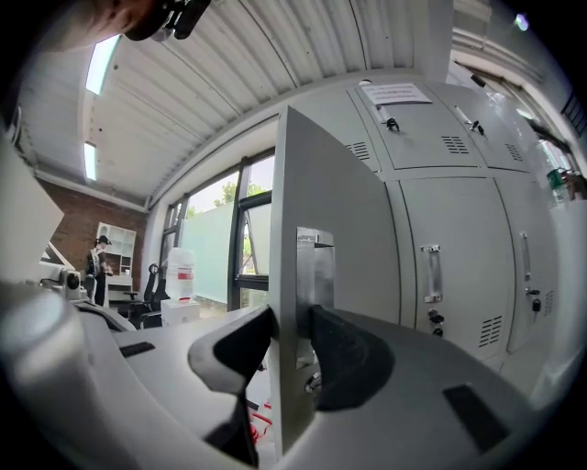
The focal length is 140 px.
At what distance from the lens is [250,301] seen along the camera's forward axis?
1357 millimetres

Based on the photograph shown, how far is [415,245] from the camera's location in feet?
0.698

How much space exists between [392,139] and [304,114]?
0.323 metres

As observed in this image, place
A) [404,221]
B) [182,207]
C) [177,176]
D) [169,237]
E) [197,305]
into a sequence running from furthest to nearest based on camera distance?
1. [169,237]
2. [182,207]
3. [177,176]
4. [197,305]
5. [404,221]

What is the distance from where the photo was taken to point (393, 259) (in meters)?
0.211

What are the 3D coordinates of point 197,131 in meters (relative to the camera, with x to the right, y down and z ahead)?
(-1.320, -1.453, 1.420)

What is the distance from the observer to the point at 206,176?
1965 millimetres

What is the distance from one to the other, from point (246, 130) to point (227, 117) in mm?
374

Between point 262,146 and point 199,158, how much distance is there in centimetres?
103.3

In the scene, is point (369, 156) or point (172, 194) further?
point (172, 194)

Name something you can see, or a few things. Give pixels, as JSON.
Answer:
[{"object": "small bright latch plate", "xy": [317, 262]}, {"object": "door", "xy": [321, 201]}]

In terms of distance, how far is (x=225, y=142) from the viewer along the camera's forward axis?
4.867 feet

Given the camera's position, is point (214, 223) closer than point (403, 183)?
No

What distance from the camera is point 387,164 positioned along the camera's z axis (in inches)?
10.34

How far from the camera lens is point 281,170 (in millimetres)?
105

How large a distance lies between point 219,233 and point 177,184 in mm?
1579

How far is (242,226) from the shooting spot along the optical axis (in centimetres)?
147.1

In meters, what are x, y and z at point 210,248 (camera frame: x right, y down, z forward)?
(-1.114, 0.160, 1.708)
